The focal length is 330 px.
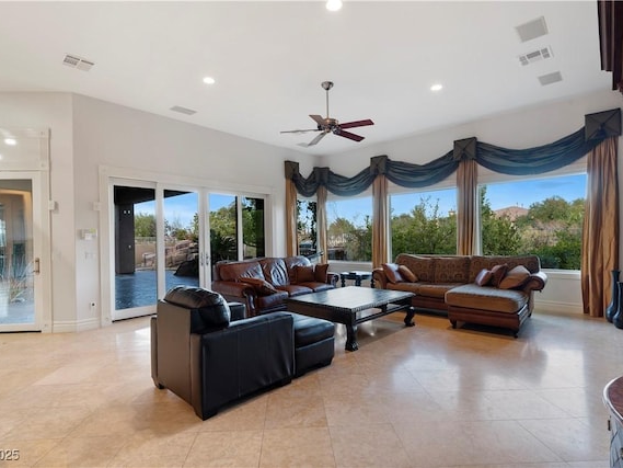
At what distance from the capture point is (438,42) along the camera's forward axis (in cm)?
353

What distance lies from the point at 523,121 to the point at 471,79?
6.21 feet

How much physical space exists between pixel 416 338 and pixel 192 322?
2864mm

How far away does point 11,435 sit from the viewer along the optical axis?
222cm

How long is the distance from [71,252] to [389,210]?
228 inches

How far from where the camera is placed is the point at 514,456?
6.40 ft

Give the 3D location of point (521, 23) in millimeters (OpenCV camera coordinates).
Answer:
(2024, -2023, 3246)

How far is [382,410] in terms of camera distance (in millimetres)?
2471

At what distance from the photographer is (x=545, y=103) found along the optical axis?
5355mm

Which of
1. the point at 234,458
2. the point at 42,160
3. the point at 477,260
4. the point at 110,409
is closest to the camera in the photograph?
the point at 234,458

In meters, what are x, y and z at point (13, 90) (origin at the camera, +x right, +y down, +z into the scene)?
(-4.06, -1.96, 4.52)

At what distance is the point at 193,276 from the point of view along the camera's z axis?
20.1 ft

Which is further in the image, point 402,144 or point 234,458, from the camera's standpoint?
point 402,144

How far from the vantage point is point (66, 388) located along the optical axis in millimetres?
2892

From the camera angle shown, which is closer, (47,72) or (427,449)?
(427,449)

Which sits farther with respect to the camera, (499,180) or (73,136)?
(499,180)

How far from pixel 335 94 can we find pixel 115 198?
375 centimetres

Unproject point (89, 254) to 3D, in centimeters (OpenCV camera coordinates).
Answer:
(-323, 30, 483)

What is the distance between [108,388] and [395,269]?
172 inches

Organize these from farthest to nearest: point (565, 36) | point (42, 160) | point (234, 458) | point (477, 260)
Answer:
point (477, 260) > point (42, 160) > point (565, 36) > point (234, 458)

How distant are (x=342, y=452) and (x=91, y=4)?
3.97m

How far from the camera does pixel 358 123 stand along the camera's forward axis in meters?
4.16

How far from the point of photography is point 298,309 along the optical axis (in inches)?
173
